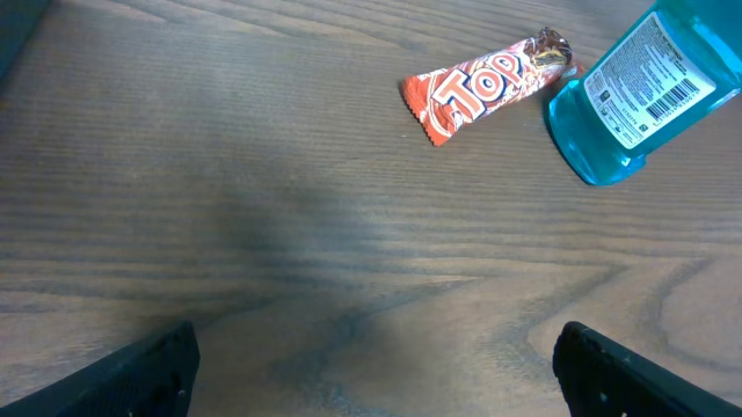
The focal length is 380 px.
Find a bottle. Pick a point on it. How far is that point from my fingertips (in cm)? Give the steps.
Where the fingertips would meet: pixel (369, 342), depth ≈ 9.5 cm
Bottle: pixel (666, 75), depth ≈ 20.7 cm
Ahead = object depth - fingertip depth = 20.7 - 9.5 = 11.2 cm
Right of the fingertips ≈ 16.3 cm
Down from the fingertips ≈ -10.8 cm
Straight-line distance = sqrt(ahead^2 + right^2 + down^2) = sqrt(11.2^2 + 16.3^2 + (-10.8)^2) = 22.5 cm
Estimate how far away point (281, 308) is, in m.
0.179
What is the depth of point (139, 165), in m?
0.192
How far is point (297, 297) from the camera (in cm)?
18.4
